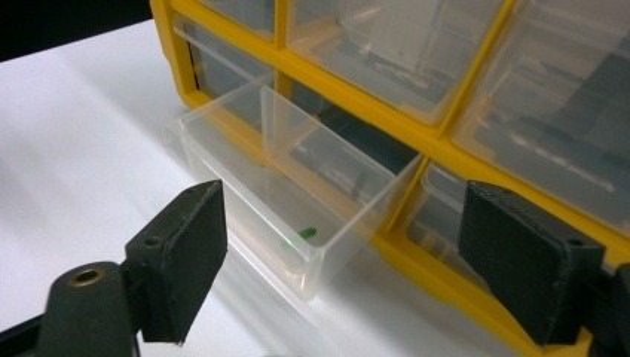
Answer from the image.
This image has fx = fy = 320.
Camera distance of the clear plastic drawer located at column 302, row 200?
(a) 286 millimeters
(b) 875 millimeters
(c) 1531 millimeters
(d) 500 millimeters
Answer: a
